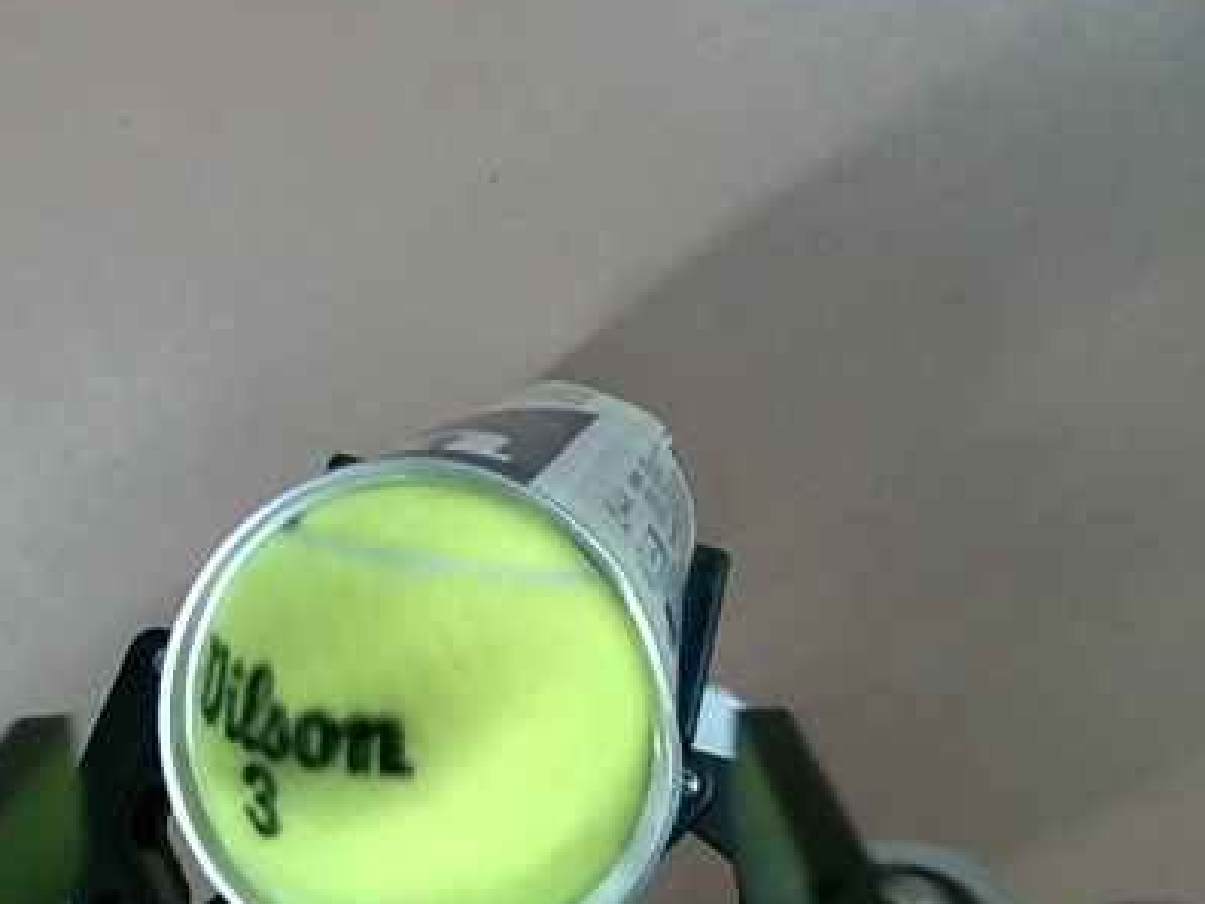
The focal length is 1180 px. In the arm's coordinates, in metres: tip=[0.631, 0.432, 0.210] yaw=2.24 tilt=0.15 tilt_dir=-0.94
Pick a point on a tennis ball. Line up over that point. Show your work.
Tennis ball: pixel (418, 750)
Spot straight below the gripper: (407, 738)
Gap right in the image ~ 0.002 m
Gap up in the image ~ 0.001 m
Image right, in the arm's axes = (cos(yaw), sin(yaw)) = (cos(2.24), sin(2.24)) = (-0.620, 0.784)
Image up, in the arm's axes = (-sin(yaw), cos(yaw)) = (-0.784, -0.620)
Move = gap right * image right + gap up * image up = 0.002 * (-0.620, 0.784) + 0.001 * (-0.784, -0.620) = (-0.002, 0.001) m
Target = tip + move = (0.631, 0.432) + (-0.002, 0.001) = (0.629, 0.433) m
Distance to move = sqrt((-0.002)**2 + 0.001**2) = 0.002 m
Lined up before the move (within 0.02 m)? 0.002 < 0.02, so yes
